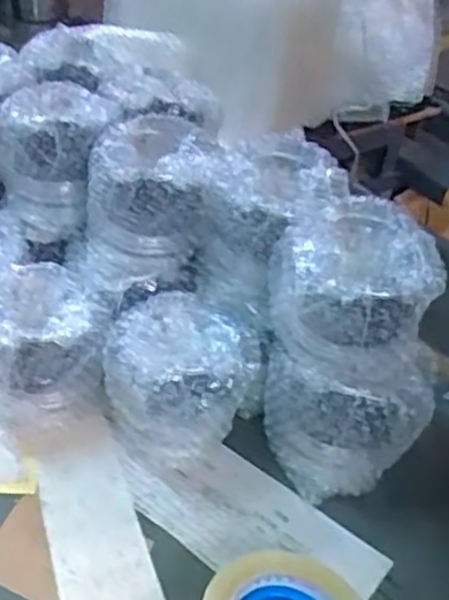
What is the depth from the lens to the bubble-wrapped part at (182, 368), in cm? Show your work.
Opposite edges: (180, 290), (180, 465)
Real size across the line of sight ≈ 15.4 cm
Apparent size = 465 - 290 = 175 px
Focal length ≈ 730 px
Distance = focal length × real size / apparent size = 730 × 15.4 / 175 = 64.2 cm
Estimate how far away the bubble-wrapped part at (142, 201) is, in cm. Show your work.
Opposite edges: (157, 114), (125, 291)
Real size across the line of sight ≈ 16.8 cm
Apparent size = √((157 - 125)² + (291 - 114)²) = 180 px
Distance = focal length × real size / apparent size = 730 × 16.8 / 180 = 68.1 cm
